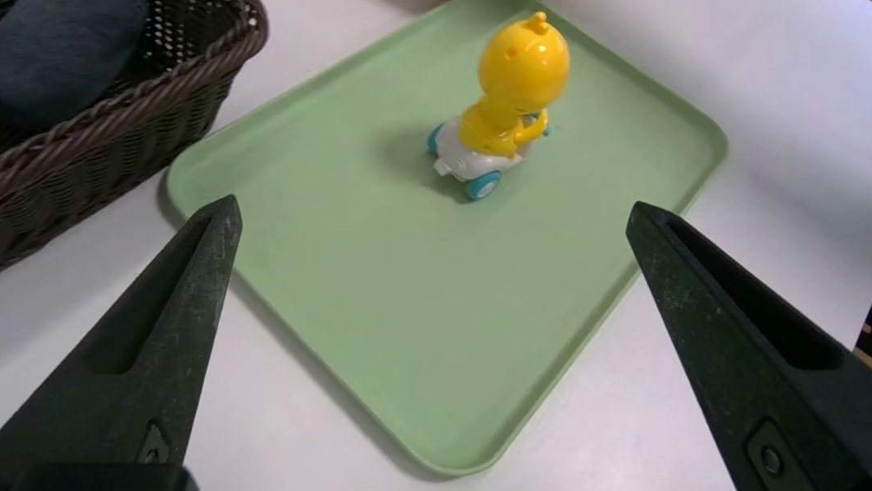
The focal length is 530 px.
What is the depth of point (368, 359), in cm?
30.1
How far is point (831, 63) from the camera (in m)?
0.538
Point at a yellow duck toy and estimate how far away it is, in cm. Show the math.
Position in the image: (480, 141)
Edge pixels: (458, 179), (555, 29)
Apparent span = √((555 - 458)² + (179 - 29)²) = 179 px
True span ≈ 10.9 cm
Depth = focal length · true span / apparent span = 530 · 10.9 / 179 = 32.3 cm
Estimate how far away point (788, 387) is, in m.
0.073
